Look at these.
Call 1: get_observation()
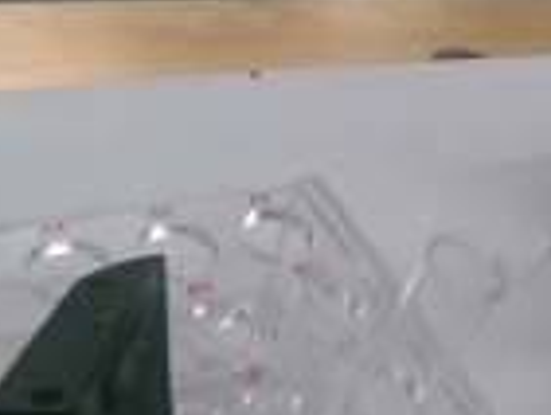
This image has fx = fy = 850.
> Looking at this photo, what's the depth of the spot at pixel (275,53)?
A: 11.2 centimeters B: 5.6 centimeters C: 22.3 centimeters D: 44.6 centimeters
D
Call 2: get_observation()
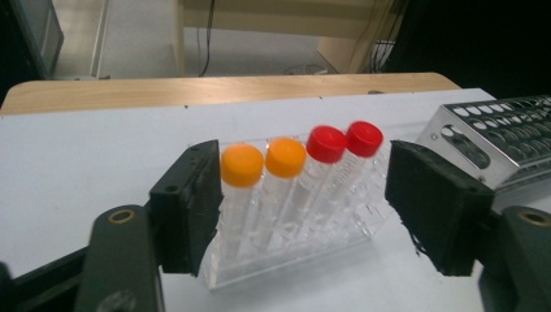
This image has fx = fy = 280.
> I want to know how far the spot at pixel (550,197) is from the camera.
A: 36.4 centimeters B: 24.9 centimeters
A
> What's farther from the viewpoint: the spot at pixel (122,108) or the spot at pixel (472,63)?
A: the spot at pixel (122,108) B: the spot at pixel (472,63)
B
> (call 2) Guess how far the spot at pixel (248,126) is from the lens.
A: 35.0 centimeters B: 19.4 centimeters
A
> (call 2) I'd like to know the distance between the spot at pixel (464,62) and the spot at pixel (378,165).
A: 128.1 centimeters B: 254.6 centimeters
A
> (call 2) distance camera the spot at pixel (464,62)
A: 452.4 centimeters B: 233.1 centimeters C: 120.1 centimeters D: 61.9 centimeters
C
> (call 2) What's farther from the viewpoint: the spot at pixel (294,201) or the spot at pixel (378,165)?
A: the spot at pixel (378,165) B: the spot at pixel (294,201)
A
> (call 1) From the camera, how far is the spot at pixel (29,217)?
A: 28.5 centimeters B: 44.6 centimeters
A
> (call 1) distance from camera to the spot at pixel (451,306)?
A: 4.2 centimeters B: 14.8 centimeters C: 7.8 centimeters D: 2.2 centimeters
B
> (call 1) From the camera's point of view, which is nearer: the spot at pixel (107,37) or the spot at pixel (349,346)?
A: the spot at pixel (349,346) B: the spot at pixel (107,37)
A
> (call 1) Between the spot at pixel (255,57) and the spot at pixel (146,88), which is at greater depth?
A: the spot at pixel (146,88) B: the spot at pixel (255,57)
B
